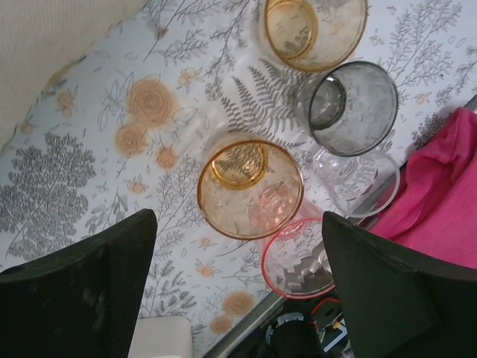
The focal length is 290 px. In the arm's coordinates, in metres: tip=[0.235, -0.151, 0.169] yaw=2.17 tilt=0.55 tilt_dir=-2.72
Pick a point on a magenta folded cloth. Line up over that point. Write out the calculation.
Magenta folded cloth: pixel (440, 209)
Spot straight below the gripper: (222, 147)
Gap right in the image ≈ 0.218 m
Gap up in the image ≈ -0.060 m
Image right, in the arm's axes = (cos(yaw), sin(yaw)) = (cos(2.17), sin(2.17)) = (-0.564, 0.826)
Image up, in the arm's axes = (-sin(yaw), cos(yaw)) = (-0.826, -0.564)
Move = gap right × image right + gap up × image up = 0.218 × (-0.564, 0.826) + (-0.060) × (-0.826, -0.564) = (-0.073, 0.214) m
New position = tip + move = (0.235, -0.151) + (-0.073, 0.214) = (0.162, 0.063) m
Distance to move = √((-0.073)² + 0.214²) = 0.226 m
Lined up already (within 0.02 m)? 0.226 ≥ 0.02, so no
